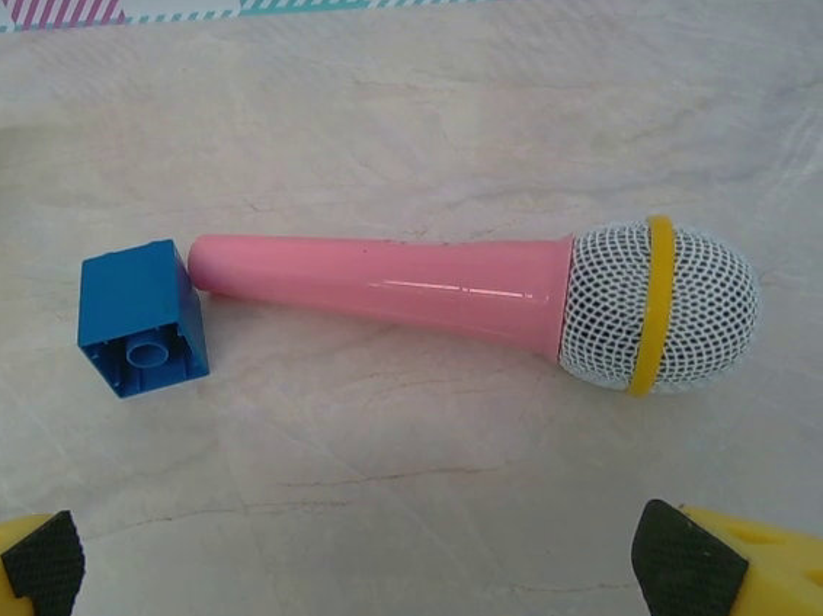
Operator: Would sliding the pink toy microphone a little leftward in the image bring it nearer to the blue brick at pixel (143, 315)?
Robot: yes
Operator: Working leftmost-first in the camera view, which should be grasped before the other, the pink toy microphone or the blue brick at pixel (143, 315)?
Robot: the blue brick
